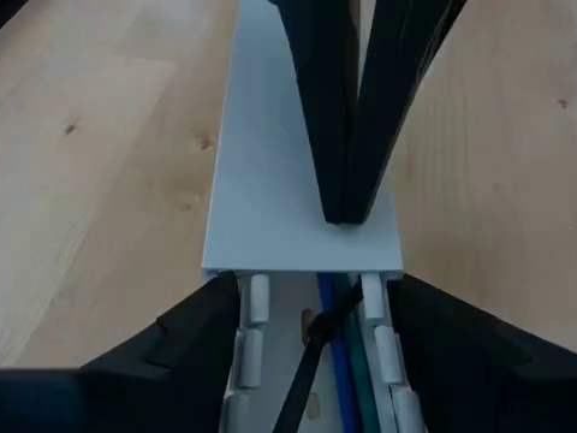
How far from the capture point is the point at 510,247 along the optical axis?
14.9cm

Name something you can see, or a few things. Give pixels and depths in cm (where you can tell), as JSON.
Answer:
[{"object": "flat white cover", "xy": [298, 168], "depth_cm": 11.9}, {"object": "cables", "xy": [357, 357]}]

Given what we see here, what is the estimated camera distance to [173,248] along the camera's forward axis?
0.15 metres

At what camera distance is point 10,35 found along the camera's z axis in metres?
0.23

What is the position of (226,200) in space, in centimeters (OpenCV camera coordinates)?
(-1.8, -0.5, 11.3)

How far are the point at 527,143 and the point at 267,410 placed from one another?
15.8cm

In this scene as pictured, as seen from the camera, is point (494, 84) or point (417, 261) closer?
point (417, 261)

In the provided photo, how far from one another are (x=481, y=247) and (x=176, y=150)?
5.38 inches

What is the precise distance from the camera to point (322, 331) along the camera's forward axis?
0.12m

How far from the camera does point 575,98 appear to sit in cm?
19.1

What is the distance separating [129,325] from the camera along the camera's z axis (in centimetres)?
13.7

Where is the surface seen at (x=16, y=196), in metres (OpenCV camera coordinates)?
(-0.121, -0.009, 0.169)

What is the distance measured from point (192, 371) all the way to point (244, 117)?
0.279ft

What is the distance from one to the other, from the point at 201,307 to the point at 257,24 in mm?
116

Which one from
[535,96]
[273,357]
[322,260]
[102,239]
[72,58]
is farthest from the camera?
[72,58]

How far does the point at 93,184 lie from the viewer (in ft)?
0.56

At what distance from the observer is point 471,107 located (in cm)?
19.0

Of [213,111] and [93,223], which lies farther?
[213,111]
